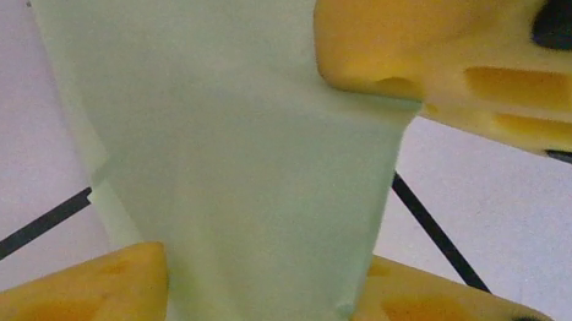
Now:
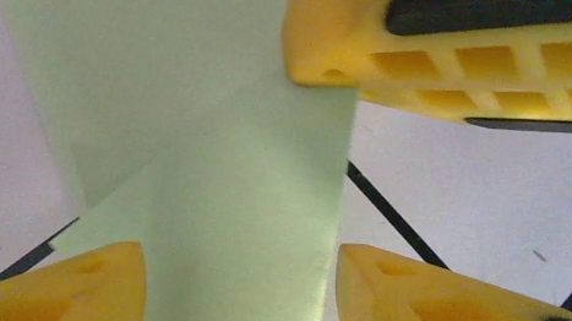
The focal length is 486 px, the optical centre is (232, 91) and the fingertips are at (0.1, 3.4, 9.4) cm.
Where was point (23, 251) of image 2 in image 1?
[11, 229]
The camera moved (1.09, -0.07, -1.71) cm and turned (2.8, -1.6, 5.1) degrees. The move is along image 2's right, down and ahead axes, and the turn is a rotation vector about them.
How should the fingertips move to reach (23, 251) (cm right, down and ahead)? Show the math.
In image 1: (11, 229)
Lens distortion: small
Without the rotation = (11, 229) rotated by (-2.8, 1.6, -5.1) degrees = (38, 272)
Parallax in y = 272 - 251 = 21 px
Pixels from centre = 272 - 91 = 181 px
Depth = (focal length * move down - pixels from centre * move ahead) / parallax = (486 * (-0.07) - 181 * (-1.71)) / 21 = (-34.02 - (-309.51)) / 21 = 275.49 / 21 = 13.1 cm
Right of the camera = (x - centre x) * depth / focal length = (23 - 232) * 13.1 / 486 = -5.6 cm
Down from the camera = (y - centre y) * depth / focal length = (251 - 91) * 13.1 / 486 = 4.3 cm
From the fingertips = (right, down, depth) - fingertips = (-5.6, 4.3, 13.1) - (0.1, 3.4, 9.4) = (-5.7, 0.9, 3.7) cm
Between the fingers? no
